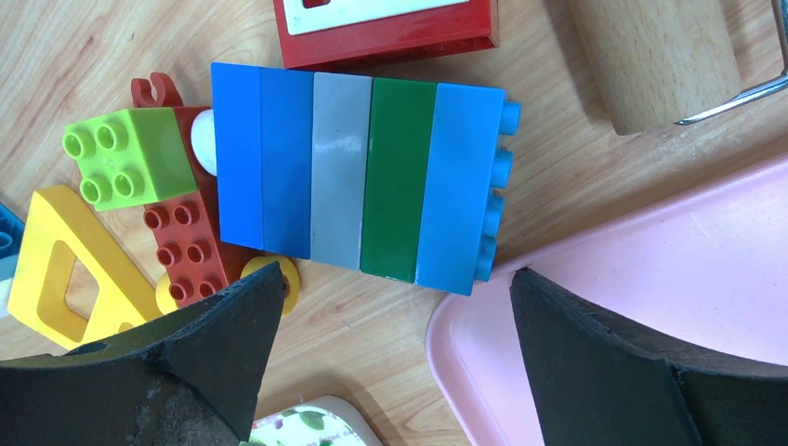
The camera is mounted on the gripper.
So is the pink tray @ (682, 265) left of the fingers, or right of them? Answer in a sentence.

Compared with the jaws, the pink tray @ (682, 265) is off to the right.

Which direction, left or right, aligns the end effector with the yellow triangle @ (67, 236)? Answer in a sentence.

To grasp the yellow triangle @ (67, 236), the jaws have to slide left.

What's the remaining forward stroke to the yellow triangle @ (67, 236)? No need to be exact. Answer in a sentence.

Projected onto the approach axis, the distance from the fingertips to the yellow triangle @ (67, 236) comes to 4 cm.

